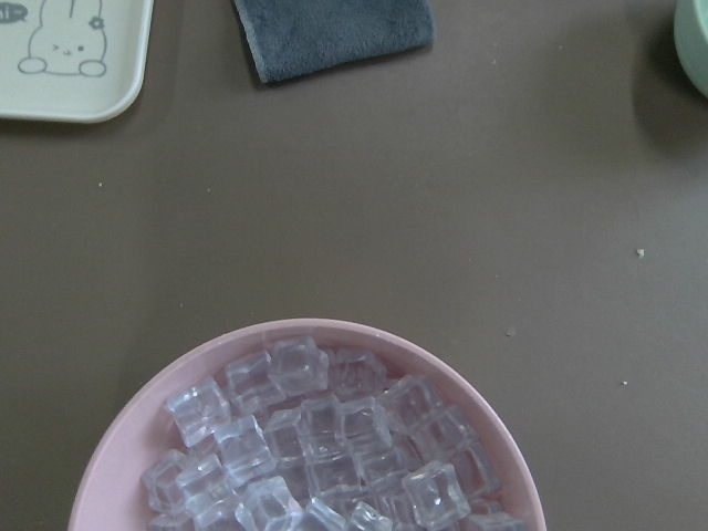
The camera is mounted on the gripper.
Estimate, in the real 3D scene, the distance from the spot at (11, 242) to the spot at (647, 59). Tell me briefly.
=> 0.440m
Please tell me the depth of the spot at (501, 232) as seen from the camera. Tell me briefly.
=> 0.331m.
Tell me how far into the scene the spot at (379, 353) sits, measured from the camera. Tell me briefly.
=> The depth is 0.246m.
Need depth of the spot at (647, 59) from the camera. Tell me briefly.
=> The spot at (647, 59) sits about 0.347m away.
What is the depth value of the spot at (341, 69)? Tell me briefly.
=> About 0.347m from the camera.
